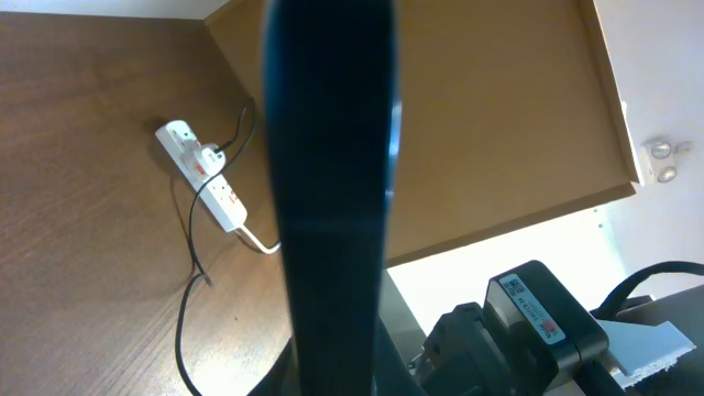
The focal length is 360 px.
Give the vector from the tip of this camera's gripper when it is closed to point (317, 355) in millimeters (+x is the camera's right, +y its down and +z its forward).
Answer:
(-5, -8, -36)

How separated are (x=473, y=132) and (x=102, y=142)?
766 millimetres

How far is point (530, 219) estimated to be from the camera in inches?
37.19

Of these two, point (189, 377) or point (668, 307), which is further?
point (189, 377)

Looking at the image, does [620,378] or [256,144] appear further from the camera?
[256,144]

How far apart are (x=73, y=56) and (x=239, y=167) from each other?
0.332 m

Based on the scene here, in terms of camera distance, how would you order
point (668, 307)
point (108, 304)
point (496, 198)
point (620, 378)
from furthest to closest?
point (496, 198) > point (108, 304) > point (668, 307) > point (620, 378)

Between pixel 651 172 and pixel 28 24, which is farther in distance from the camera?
pixel 651 172

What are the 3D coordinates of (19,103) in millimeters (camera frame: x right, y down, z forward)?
(-376, -107, 399)

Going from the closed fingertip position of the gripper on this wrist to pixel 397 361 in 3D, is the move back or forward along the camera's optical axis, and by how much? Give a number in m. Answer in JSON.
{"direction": "back", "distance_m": 0.031}

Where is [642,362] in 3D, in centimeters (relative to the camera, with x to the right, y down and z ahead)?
(10.6, 6.0, 13.0)

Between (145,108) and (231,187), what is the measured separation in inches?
7.93

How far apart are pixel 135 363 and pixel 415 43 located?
0.798 meters

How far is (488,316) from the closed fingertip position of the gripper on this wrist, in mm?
115

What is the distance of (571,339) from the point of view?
12.9 centimetres

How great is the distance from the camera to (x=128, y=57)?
586 mm

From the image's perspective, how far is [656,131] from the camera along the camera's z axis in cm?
226.6

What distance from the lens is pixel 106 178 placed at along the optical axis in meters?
0.457

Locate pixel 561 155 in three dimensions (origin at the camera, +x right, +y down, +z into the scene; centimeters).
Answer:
(51.6, -10.6, 87.8)

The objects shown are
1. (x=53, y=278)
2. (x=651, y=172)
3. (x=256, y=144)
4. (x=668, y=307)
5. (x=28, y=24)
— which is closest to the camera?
(x=668, y=307)

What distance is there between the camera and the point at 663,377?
0.534 feet

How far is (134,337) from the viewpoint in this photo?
16.07 inches

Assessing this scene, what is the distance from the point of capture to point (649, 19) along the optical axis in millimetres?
2038

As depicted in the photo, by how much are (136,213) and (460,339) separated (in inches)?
17.81

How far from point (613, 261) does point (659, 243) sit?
31.8 centimetres

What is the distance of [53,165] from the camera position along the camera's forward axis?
0.404 metres

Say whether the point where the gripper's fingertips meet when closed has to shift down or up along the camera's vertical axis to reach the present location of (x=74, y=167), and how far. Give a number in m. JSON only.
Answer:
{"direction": "up", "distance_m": 0.071}
